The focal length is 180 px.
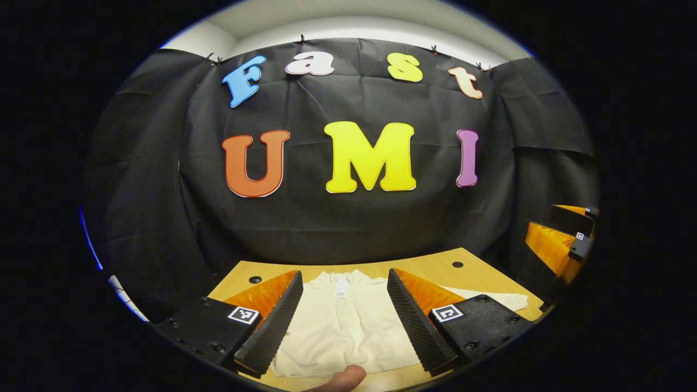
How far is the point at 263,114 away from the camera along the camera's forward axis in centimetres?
58.7

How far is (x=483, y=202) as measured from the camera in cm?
65.5

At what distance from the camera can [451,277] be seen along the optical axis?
0.505 meters

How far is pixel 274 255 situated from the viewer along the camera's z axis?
0.672 m

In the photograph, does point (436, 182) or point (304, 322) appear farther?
point (436, 182)

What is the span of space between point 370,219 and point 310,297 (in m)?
0.387

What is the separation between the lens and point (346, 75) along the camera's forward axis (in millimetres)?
573

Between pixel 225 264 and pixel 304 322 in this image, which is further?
pixel 225 264

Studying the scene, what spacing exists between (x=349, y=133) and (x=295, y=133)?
0.206m

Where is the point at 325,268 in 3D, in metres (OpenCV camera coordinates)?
(-0.089, 0.314, 0.658)

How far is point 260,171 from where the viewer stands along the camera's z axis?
2.031 feet

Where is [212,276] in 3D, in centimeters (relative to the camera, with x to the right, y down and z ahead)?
(-73.8, 47.4, 64.3)

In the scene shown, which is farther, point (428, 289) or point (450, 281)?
point (450, 281)

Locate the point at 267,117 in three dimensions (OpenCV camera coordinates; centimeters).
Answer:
(-33.3, -39.0, 59.0)

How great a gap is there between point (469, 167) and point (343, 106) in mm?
605

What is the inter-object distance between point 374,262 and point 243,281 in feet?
1.817

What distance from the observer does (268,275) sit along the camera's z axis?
22.97 inches

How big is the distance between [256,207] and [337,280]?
44.8cm

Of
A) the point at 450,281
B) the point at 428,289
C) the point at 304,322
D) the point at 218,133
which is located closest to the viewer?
the point at 428,289

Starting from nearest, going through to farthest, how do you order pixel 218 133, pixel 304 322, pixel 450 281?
pixel 304 322, pixel 450 281, pixel 218 133

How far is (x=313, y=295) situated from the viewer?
480 millimetres

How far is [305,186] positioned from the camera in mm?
629

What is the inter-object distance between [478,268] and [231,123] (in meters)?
1.272
